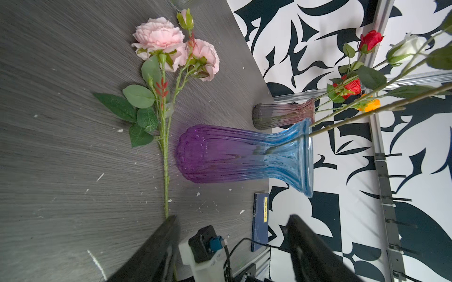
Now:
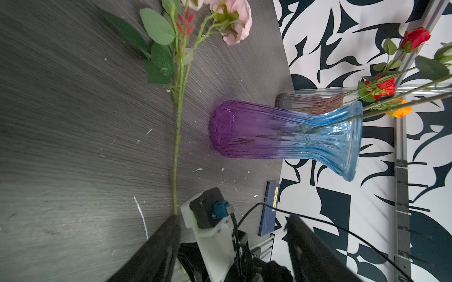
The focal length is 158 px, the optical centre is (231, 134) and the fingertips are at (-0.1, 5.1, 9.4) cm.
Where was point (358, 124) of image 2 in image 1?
[306, 141]
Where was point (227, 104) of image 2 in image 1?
[192, 131]
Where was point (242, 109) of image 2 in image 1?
[206, 134]
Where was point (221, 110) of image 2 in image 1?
[188, 137]
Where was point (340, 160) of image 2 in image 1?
[296, 178]
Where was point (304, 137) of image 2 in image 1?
[262, 158]
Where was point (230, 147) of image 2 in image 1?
[199, 174]
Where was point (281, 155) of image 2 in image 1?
[245, 177]
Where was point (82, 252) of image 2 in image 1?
out of view
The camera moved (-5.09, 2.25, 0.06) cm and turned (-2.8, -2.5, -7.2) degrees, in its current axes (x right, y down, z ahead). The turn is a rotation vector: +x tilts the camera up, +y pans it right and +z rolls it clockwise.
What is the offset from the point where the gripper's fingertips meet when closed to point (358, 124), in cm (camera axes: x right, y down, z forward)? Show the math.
In image 1: (306, 141)
Lens distortion: small
With the camera's turn undone = (306, 141) rotated by (2.8, 2.5, 7.2) degrees = (313, 143)
Disparity in x = 313 − 358 = -45 px
Pixels from centre = 313 − 231 = 82 px
Depth = (focal length × move right − pixels from centre × move ahead) / disparity = (158 × (-5.09) − 82 × 0.06) / (-45) = (-804.22 − 4.92) / (-45) = -809.14 / (-45) = 18.0 cm
Right of the camera = (x − centre x) × depth / focal length = (358 − 231) × 18.0 / 158 = 14.5 cm
Down from the camera = (y − centre y) × depth / focal length = (124 − 134) × 18.0 / 158 = -1.1 cm
From the fingertips = (right, down, depth) − fingertips = (14.5, -1.1, 18.0) − (-0.1, 5.1, 9.4) = (14.6, -6.2, 8.6) cm
Would closing now pinch that exact spot? no
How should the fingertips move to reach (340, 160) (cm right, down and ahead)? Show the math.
In image 1: (296, 178)
Lens distortion: small
With the camera's turn undone = (296, 178) rotated by (2.8, 2.5, 7.2) degrees = (298, 179)
Disparity in x = 298 − 340 = -42 px
Pixels from centre = 298 − 231 = 67 px
Depth = (focal length × move right − pixels from centre × move ahead) / disparity = (158 × (-5.09) − 67 × 0.06) / (-42) = (-804.22 − 4.02) / (-42) = -808.24 / (-42) = 19.2 cm
Right of the camera ≈ 13.1 cm
Down from the camera ≈ 2.9 cm
From the fingertips = (right, down, depth) − fingertips = (13.1, 2.9, 19.2) − (-0.1, 5.1, 9.4) = (13.2, -2.2, 9.8) cm
Would closing now pinch that exact spot? no
